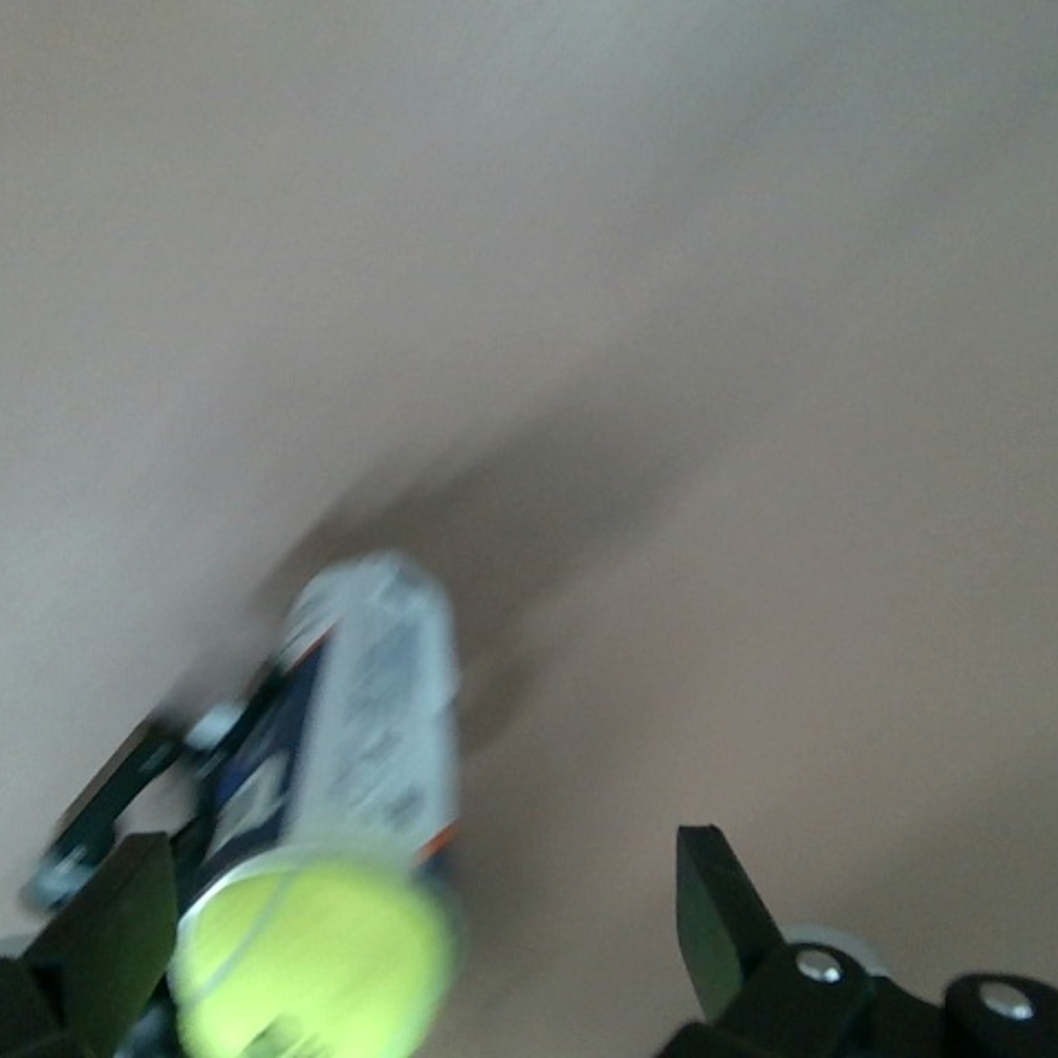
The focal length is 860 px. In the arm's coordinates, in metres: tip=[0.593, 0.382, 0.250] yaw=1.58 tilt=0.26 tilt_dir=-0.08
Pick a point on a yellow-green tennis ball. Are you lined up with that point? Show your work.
Yellow-green tennis ball: at (311, 957)
Spot straight below the gripper: (466, 465)
Offset right in the image: about -0.036 m
Offset up in the image: about -0.071 m
Image right, in the arm's axes = (cos(yaw), sin(yaw)) = (cos(1.58), sin(1.58)) = (-0.009, 1.000)
Image up, in the arm's axes = (-sin(yaw), cos(yaw)) = (-1.000, -0.009)
Move = offset right * image right + offset up * image up = -0.036 * (-0.009, 1.000) + (-0.071) * (-1.000, -0.009) = (0.071, -0.035) m
Goal = tip + move = (0.593, 0.382) + (0.071, -0.035) = (0.664, 0.347) m
Length of the move = sqrt(0.071^2 + (-0.035)^2) = 0.079 m
Lined up (within 0.02 m)? 0.079 >= 0.02, so no
